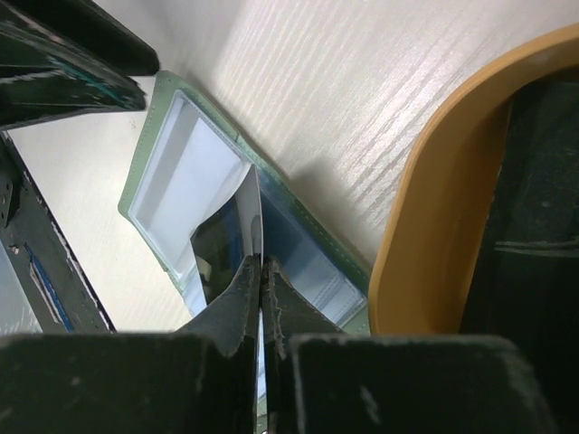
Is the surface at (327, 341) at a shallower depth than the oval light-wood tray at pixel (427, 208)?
Yes
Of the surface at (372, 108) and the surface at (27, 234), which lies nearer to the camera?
The surface at (372, 108)
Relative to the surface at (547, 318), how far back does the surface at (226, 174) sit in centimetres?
8.9cm
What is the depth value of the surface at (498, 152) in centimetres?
11.6cm
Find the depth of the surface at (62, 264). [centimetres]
32.9cm
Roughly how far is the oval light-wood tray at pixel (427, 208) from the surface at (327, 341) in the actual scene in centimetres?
8.7cm
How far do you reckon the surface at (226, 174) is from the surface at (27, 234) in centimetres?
29.1cm
